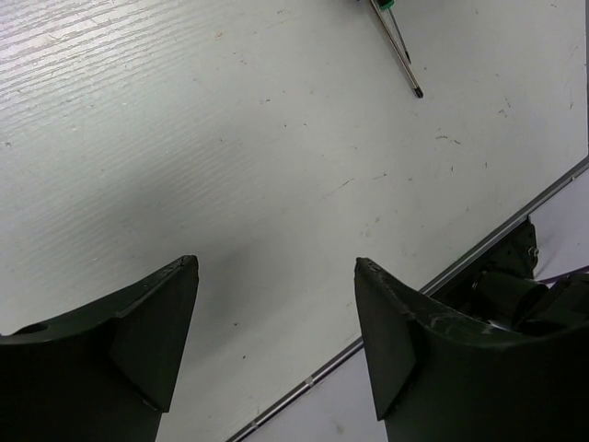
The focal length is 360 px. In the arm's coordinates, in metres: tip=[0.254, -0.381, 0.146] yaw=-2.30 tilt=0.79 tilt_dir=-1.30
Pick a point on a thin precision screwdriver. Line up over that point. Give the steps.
Thin precision screwdriver: at (416, 87)
Spot straight below the gripper: (196, 209)
Offset right in the picture ≈ 0.194 m
Offset up in the picture ≈ 0.093 m
Picture right, in the arm's axes = (cos(yaw), sin(yaw)) = (cos(-2.30), sin(-2.30)) = (-0.666, -0.746)
Picture up, in the arm's axes = (-sin(yaw), cos(yaw)) = (0.746, -0.666)
Move = offset right × picture right + offset up × picture up = 0.194 × (-0.666, -0.746) + 0.093 × (0.746, -0.666) = (-0.060, -0.207) m
New position = tip + move = (0.254, -0.381) + (-0.060, -0.207) = (0.194, -0.588) m
Length of the move = √((-0.060)² + (-0.207)²) = 0.216 m
Lined up already (within 0.02 m)? 0.216 ≥ 0.02, so no
